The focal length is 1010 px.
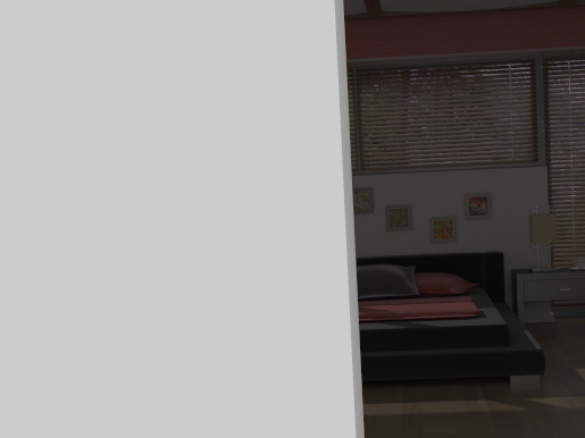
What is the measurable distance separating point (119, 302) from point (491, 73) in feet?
22.1

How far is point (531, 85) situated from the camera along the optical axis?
7946 millimetres

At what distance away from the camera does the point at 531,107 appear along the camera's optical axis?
25.9 feet

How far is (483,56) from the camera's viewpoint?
7.92 m

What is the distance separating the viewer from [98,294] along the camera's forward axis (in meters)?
1.58

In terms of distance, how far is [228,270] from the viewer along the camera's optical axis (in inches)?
61.1

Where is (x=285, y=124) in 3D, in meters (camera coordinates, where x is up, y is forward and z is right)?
(0.14, 1.53, -0.01)

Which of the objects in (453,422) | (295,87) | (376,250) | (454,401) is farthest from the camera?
(376,250)

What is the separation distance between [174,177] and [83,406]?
0.39m

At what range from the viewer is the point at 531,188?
7653 millimetres

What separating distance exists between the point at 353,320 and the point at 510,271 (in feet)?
20.6

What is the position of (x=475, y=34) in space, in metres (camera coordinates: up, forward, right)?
(1.41, 7.77, 1.41)

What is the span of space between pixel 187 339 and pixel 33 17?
1.78 ft

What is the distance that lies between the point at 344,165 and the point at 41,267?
50cm

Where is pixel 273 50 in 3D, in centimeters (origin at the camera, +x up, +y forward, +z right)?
(25, 153, -3)

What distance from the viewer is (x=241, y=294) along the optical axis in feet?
5.09

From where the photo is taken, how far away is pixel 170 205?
156 centimetres

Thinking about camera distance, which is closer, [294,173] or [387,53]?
[294,173]

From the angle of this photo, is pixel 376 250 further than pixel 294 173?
Yes

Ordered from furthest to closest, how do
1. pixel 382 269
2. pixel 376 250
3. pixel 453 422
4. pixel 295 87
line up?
pixel 376 250 → pixel 382 269 → pixel 453 422 → pixel 295 87

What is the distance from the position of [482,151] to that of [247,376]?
671 cm

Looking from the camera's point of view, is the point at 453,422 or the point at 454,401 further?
the point at 454,401

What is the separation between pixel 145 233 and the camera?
1.57 m
